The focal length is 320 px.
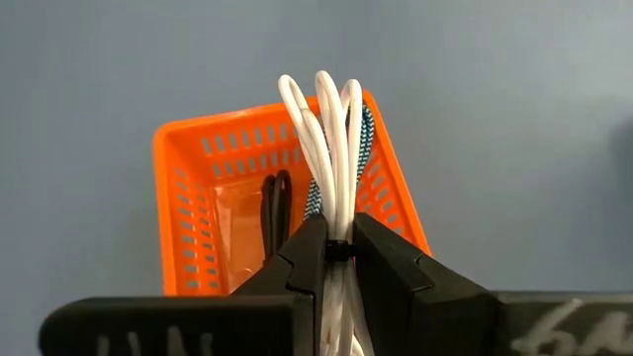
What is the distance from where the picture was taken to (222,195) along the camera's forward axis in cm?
19.2

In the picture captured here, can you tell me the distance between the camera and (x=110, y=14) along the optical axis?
245 mm

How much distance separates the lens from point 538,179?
0.21 m

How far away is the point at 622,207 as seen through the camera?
20.8 centimetres

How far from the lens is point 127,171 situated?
19.9 cm

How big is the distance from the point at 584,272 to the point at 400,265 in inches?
7.51

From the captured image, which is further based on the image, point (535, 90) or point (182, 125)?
point (535, 90)

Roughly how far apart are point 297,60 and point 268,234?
13.4cm

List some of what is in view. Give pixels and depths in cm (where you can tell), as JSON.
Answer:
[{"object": "white cable", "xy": [331, 148]}, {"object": "orange basket", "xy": [188, 157], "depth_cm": 16.4}]

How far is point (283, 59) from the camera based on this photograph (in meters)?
0.24

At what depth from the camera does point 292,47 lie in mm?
243

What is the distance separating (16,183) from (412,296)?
0.24 m

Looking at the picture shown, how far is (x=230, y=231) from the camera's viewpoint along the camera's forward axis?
185 millimetres

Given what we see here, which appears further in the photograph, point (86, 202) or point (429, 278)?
point (86, 202)

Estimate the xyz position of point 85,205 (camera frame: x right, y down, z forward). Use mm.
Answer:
(-137, 17, 190)

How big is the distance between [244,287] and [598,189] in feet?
0.83

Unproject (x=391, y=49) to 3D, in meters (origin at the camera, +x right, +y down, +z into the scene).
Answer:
(0.059, -0.097, 0.247)

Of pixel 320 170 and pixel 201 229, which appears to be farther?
pixel 201 229
